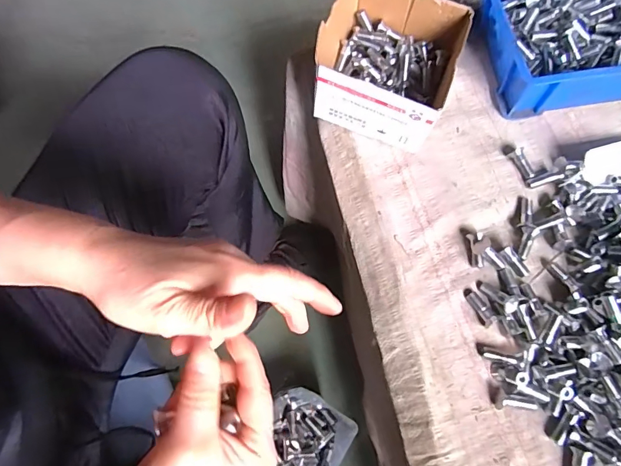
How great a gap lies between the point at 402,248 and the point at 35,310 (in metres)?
0.35

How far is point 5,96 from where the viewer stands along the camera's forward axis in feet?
2.72

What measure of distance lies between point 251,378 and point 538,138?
432mm

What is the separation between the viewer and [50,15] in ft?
3.24

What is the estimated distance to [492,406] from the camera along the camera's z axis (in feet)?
1.29

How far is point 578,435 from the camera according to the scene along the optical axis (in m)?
0.37

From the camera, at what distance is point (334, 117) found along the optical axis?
0.48 m

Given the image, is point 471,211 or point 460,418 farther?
point 471,211

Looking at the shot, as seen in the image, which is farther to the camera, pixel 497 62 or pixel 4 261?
pixel 497 62

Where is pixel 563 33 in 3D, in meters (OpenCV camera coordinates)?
(0.298, -0.235, 0.488)

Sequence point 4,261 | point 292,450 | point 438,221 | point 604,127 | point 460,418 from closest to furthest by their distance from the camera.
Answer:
1. point 4,261
2. point 460,418
3. point 438,221
4. point 604,127
5. point 292,450

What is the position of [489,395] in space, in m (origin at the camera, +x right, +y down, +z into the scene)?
(0.168, 0.152, 0.398)

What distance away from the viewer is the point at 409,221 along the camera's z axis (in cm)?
45.5

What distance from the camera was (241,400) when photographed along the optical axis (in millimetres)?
259

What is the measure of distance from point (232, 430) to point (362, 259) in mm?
241

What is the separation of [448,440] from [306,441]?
25.8 centimetres

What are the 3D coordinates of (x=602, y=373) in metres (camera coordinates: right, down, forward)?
(0.267, 0.128, 0.385)

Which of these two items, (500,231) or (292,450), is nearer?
(500,231)

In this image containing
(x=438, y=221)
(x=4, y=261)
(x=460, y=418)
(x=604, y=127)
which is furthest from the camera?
(x=604, y=127)

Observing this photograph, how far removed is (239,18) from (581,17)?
0.70 m

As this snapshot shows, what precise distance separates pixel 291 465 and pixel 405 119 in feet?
1.54

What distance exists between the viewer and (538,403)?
0.39 m

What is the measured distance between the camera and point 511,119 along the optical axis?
19.62 inches
